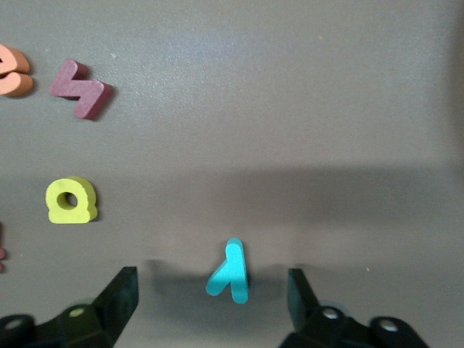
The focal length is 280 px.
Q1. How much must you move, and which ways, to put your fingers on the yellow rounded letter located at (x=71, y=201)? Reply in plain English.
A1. For the tool tip to get to the yellow rounded letter located at (x=71, y=201), move it 8.2 cm to the left, 4.5 cm up and 0.1 cm forward.

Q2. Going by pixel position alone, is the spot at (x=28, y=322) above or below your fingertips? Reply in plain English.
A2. The spot at (x=28, y=322) appears below the fingertips in the 2D image.

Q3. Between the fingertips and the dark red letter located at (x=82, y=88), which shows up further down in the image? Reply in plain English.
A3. In the image, the fingertips appear further down.

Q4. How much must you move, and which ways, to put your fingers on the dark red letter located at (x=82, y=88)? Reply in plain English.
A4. For the tool tip to get to the dark red letter located at (x=82, y=88), move it 6.6 cm to the left, 10.5 cm up and 1.1 cm back.

